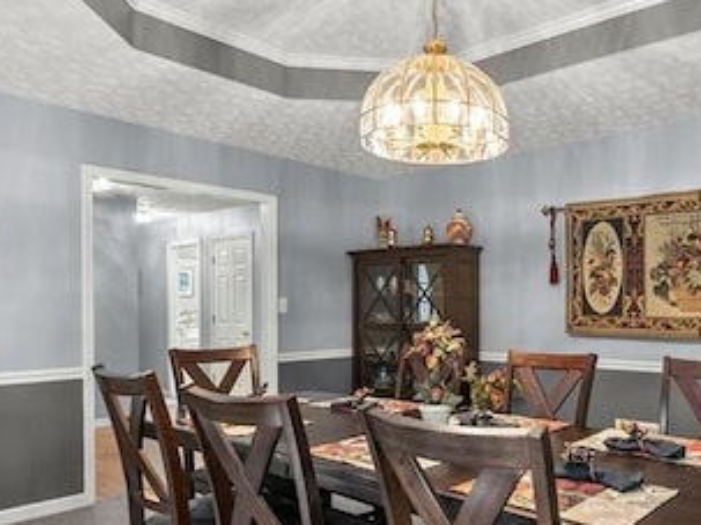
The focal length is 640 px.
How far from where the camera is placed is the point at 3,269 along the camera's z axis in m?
4.11

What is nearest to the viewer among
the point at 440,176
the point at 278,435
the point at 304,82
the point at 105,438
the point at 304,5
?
the point at 278,435

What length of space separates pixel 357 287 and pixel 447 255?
950mm

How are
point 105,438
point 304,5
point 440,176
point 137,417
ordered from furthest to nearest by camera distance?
1. point 105,438
2. point 440,176
3. point 304,5
4. point 137,417

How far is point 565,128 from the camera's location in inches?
160

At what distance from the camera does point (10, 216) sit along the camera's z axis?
414 cm

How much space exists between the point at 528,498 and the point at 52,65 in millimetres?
3275

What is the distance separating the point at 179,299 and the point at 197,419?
19.2 feet

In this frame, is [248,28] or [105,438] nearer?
[248,28]

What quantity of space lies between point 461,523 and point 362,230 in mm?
4562

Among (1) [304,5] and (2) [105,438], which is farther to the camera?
(2) [105,438]

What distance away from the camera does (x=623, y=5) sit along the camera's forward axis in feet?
9.53

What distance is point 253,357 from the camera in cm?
336

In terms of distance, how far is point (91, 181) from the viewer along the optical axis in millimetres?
4363

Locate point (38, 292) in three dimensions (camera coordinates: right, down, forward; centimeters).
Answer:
(-174, 20, 421)

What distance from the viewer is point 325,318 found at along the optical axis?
18.1 ft

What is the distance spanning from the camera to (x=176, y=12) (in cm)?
347

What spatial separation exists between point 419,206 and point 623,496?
13.5ft

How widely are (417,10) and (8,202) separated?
2.54 metres

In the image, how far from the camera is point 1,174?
162 inches

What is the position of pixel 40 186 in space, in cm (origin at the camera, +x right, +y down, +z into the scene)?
(-170, -41, 423)

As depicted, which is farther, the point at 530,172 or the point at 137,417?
the point at 530,172

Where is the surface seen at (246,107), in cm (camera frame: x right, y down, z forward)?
(-56, -90, 414)
